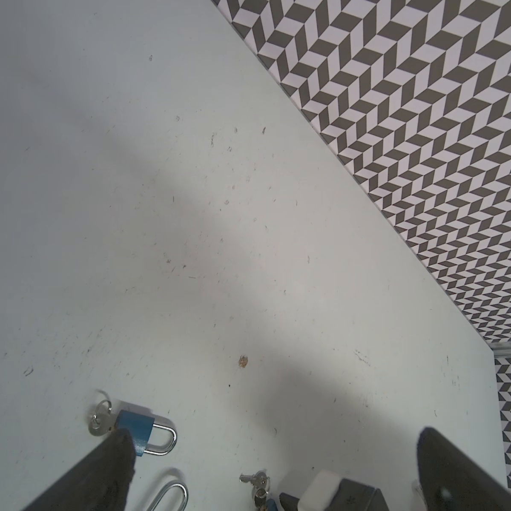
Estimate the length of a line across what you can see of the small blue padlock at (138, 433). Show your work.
Real size ≈ 6.4 cm
Edge pixels: (94, 411), (171, 449)
Apparent size = √((171 − 94)² + (449 − 411)²) = 86 px
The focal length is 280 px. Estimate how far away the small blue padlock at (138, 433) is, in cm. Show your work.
Distance = focal length × real size ÷ apparent size = 280 × 6.4 ÷ 86 = 20.8 cm
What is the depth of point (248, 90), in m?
0.39
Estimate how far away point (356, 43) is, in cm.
39.7
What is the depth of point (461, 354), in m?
0.66
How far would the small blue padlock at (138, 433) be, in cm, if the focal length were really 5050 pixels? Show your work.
Distance = focal length × real size ÷ apparent size = 5050 × 6.4 ÷ 86 = 375.8 cm
